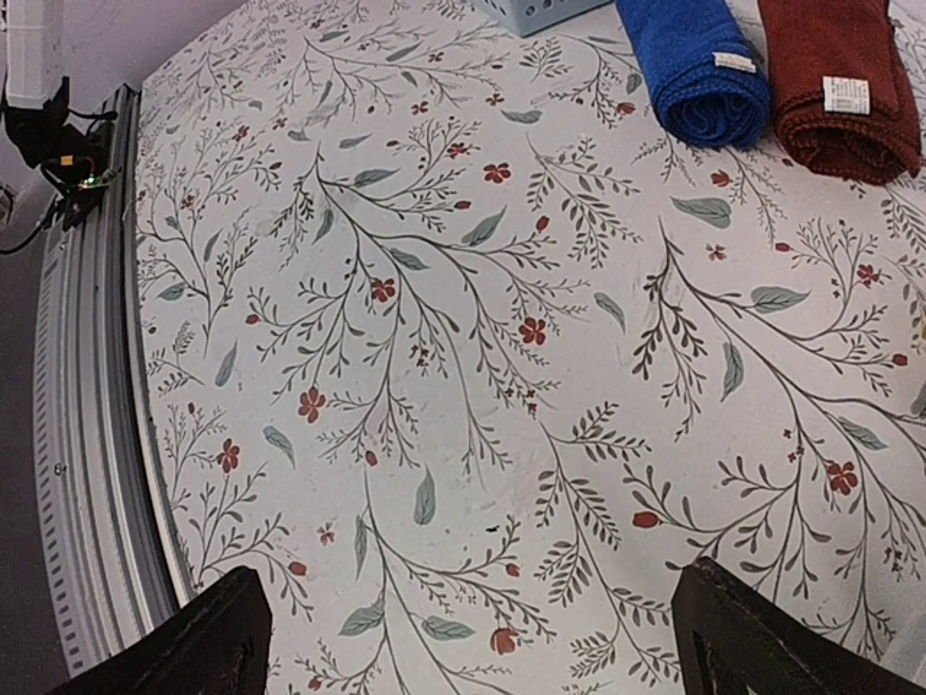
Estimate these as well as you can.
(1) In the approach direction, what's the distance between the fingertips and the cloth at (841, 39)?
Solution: roughly 17.2 cm
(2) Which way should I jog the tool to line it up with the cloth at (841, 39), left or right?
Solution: right
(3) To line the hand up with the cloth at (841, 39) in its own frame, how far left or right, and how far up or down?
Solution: 20.8 cm to the right; 16.2 cm up
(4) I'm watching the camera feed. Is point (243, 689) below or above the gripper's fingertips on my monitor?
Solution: below
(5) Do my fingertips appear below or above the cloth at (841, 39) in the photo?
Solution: below
